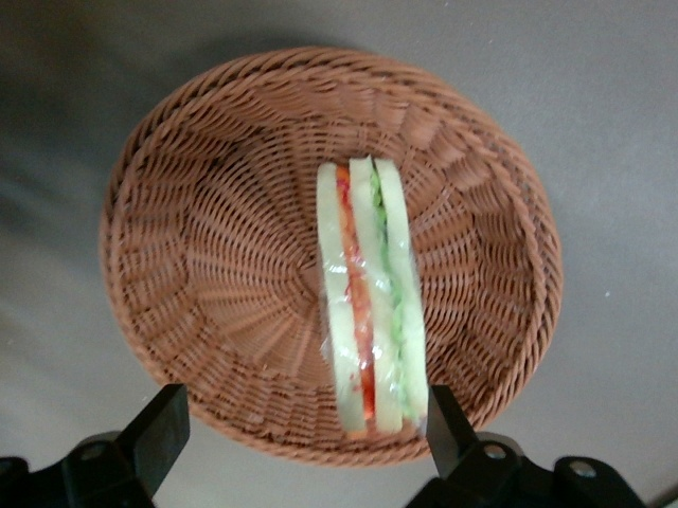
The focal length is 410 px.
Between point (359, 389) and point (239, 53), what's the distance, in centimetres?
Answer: 21.3
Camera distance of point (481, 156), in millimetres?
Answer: 212
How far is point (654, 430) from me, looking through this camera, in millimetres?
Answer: 336
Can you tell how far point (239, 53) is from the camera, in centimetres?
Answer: 25.5
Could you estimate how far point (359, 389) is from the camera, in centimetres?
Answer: 20.1
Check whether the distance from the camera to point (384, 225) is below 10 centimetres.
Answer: no
